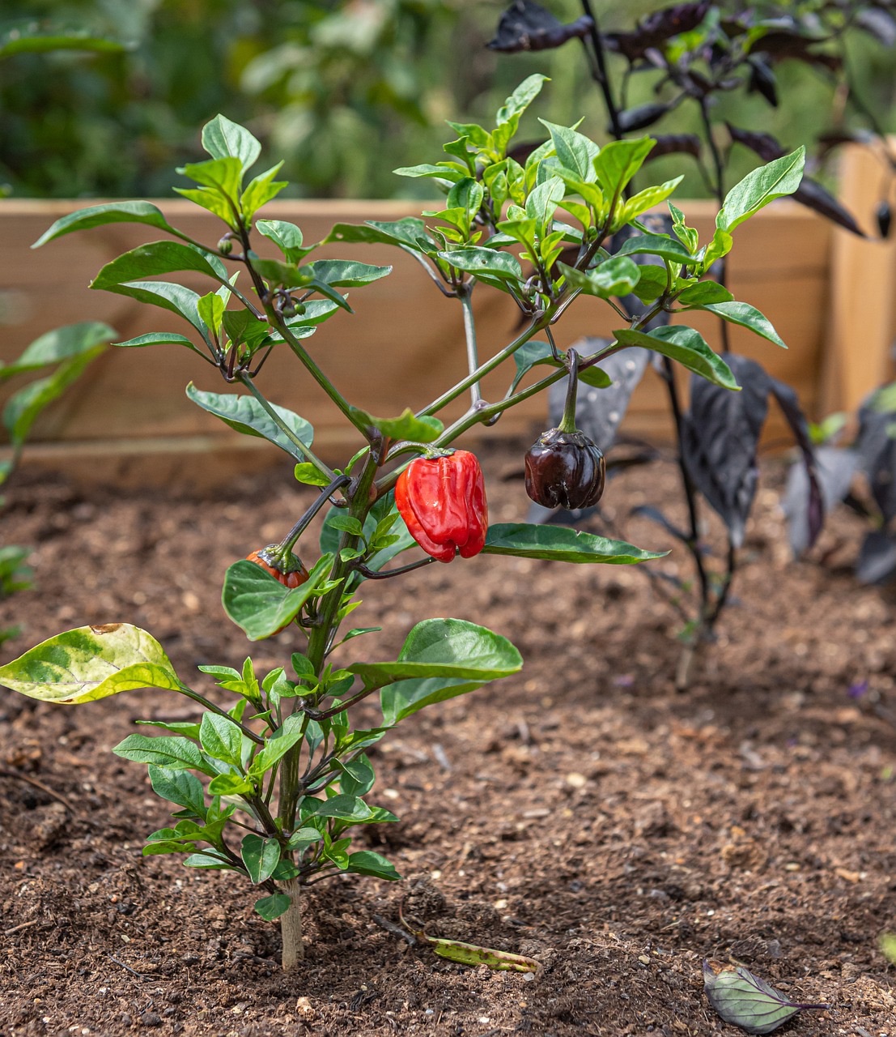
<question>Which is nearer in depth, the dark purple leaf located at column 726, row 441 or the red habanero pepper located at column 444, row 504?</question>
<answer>The red habanero pepper is in front.</answer>
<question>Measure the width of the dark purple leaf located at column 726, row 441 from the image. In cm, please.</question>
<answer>Close to 4.0 cm.</answer>
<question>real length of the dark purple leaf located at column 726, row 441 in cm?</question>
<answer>It's about 10.1 cm long.</answer>
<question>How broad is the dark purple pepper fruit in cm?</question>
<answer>Close to 3.1 cm.</answer>
